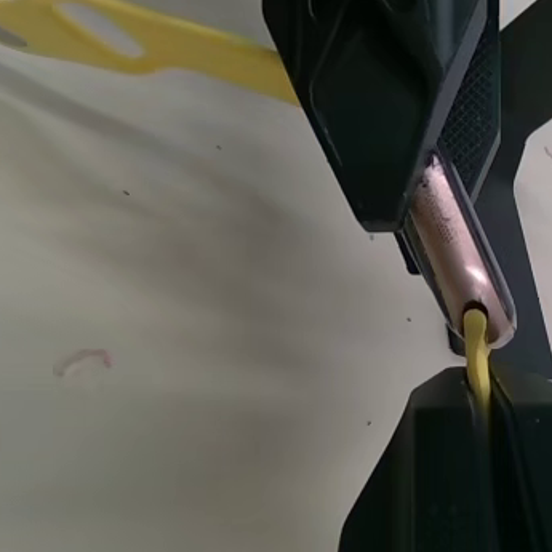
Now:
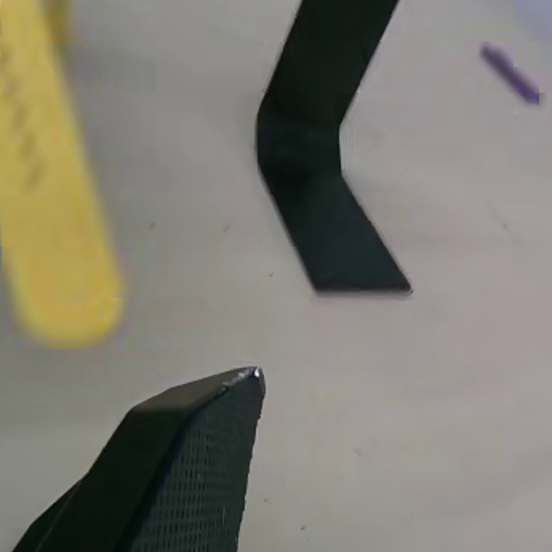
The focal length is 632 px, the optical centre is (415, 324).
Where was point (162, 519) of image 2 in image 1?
on the gripper
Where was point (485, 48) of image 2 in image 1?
out of view
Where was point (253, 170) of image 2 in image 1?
hidden
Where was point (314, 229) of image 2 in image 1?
hidden
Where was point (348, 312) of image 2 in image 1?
hidden
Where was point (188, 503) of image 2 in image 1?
on the gripper
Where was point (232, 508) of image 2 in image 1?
on the gripper
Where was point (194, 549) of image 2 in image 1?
on the gripper
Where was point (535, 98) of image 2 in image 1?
out of view
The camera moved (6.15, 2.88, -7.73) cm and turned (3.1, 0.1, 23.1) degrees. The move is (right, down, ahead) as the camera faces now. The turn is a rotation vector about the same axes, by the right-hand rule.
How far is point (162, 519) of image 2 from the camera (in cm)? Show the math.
Same point in image 1: it moves with the camera, so can't triangulate
Estimated depth ≈ 6.5 cm
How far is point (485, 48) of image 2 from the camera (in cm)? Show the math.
Same point in image 1: out of view, so can't triangulate
Estimated depth ≈ 68.8 cm
